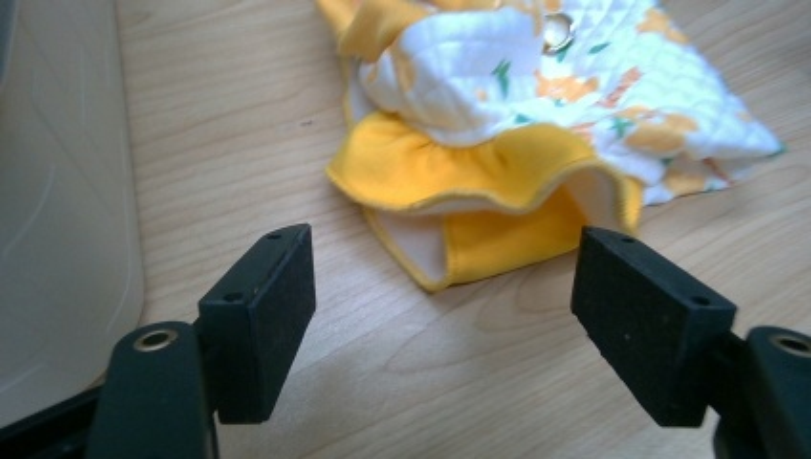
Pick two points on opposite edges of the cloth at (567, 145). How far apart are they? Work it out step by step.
Physical size ≈ 16.1 cm
Endpoints: (343, 145), (779, 145)
Apparent size = 779 - 343 = 436 px
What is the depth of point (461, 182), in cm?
13.0
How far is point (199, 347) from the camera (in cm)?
6.4
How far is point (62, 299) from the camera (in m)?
0.09
